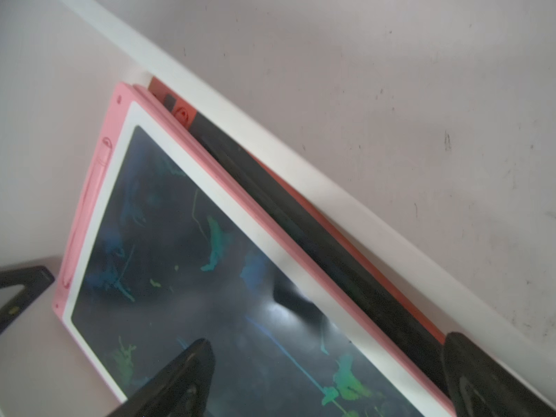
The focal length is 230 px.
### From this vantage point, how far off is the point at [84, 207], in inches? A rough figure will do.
Approx. 7 inches

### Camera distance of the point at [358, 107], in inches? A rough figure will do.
Approx. 6 inches

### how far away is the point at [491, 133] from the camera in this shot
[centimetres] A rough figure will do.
Approx. 12 centimetres

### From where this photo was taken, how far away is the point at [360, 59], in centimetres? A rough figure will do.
Approx. 14 centimetres

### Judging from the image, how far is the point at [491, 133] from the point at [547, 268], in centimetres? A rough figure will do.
Approx. 7 centimetres

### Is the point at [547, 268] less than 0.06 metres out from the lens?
No

